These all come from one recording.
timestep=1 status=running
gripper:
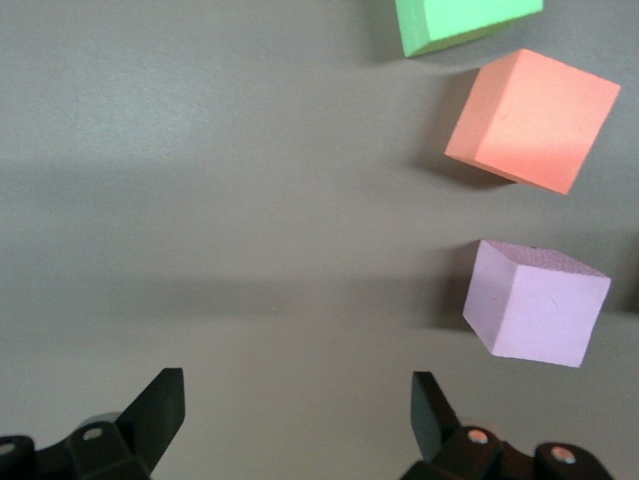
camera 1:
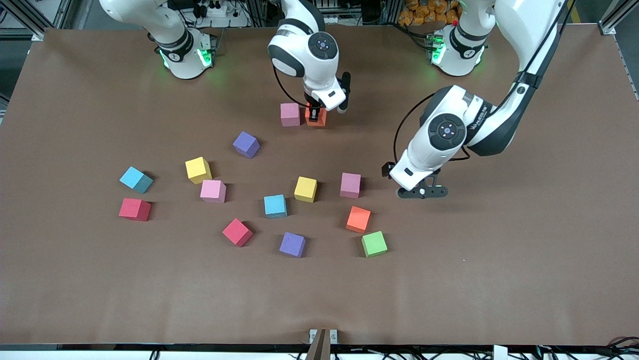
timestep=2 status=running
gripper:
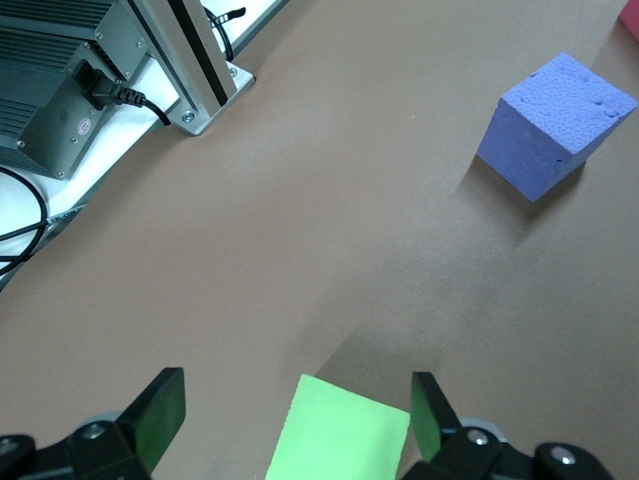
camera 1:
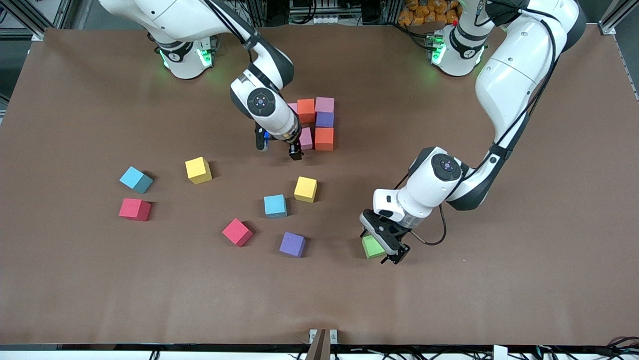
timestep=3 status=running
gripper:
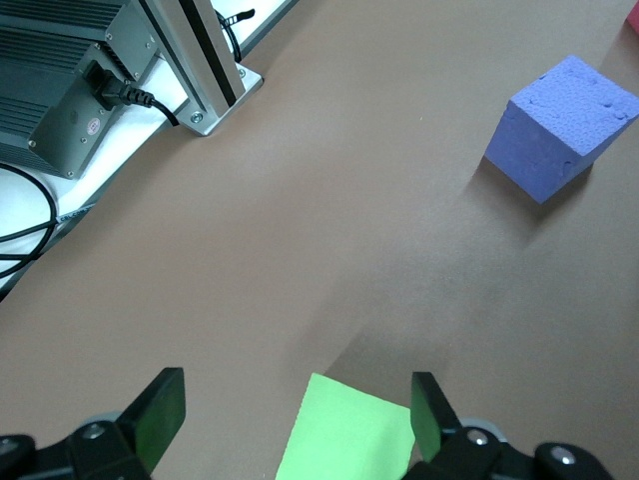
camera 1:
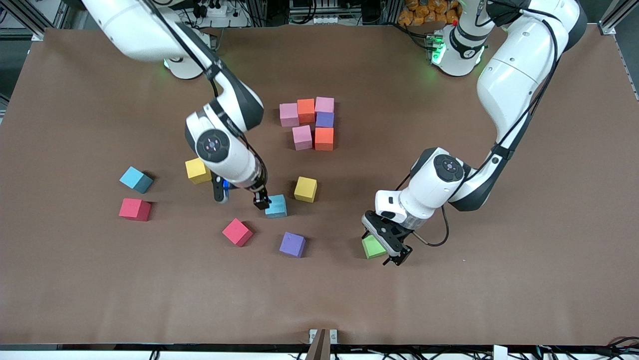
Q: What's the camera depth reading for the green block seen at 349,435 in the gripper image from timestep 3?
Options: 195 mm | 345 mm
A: 195 mm
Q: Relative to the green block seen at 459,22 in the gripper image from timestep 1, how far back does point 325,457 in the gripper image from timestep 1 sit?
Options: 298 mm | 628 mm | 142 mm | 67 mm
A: 142 mm
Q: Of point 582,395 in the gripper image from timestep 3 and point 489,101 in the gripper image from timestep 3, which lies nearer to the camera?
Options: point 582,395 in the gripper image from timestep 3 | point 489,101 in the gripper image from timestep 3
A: point 582,395 in the gripper image from timestep 3
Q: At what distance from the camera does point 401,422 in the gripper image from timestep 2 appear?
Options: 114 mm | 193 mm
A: 193 mm
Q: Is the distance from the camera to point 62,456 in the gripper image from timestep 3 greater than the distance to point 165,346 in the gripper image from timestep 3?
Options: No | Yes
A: No
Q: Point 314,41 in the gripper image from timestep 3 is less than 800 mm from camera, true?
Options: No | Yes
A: Yes
